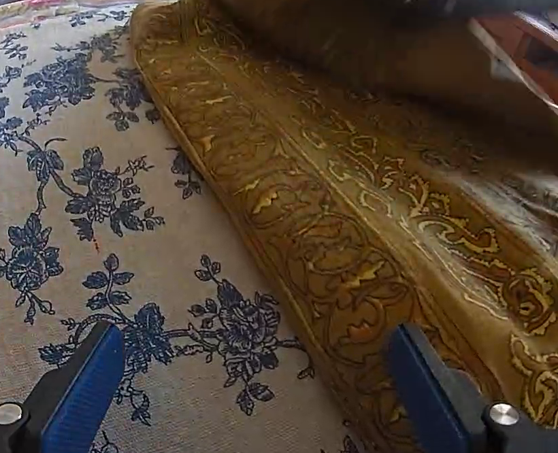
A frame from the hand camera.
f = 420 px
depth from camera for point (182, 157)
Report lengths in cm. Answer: Estimated at 19.7cm.
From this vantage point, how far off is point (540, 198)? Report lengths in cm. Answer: 17.7cm.
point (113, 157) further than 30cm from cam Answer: No
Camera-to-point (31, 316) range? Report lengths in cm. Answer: I'd estimate 12.5cm.
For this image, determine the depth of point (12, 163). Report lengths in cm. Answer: Point (12, 163) sits about 17.0cm away.
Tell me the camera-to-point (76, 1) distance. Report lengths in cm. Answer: Roughly 99.9cm.
